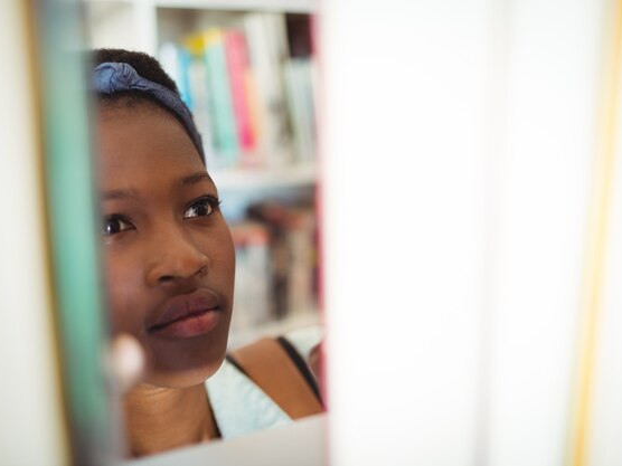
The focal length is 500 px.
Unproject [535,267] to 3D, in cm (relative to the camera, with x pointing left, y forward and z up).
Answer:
(-28, 61, -4)

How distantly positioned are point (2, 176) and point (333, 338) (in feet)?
1.12

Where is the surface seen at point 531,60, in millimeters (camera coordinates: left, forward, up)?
(-253, 566, 197)

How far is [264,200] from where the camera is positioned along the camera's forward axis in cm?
95

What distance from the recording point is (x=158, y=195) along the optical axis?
1.48ft

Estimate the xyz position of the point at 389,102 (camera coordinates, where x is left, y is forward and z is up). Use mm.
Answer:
(-82, 519, 136)

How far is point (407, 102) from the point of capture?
0.53 meters

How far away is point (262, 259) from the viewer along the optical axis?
2.89ft

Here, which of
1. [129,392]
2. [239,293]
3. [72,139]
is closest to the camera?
[72,139]

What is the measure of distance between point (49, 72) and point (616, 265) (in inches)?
26.2

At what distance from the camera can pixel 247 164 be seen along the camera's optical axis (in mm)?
765

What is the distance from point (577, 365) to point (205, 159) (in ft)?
1.77

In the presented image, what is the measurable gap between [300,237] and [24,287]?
553mm

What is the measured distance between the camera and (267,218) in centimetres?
94

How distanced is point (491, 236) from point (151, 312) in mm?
391

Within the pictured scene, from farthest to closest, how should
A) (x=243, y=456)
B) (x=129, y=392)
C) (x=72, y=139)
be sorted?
(x=243, y=456) → (x=129, y=392) → (x=72, y=139)

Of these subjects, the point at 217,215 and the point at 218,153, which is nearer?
the point at 217,215

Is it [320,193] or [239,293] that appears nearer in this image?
[320,193]

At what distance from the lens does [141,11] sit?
462 millimetres

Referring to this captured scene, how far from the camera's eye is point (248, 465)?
56 centimetres

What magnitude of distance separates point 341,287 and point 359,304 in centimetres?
3

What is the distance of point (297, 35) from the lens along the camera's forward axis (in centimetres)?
65

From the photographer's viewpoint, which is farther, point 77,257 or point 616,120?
point 616,120
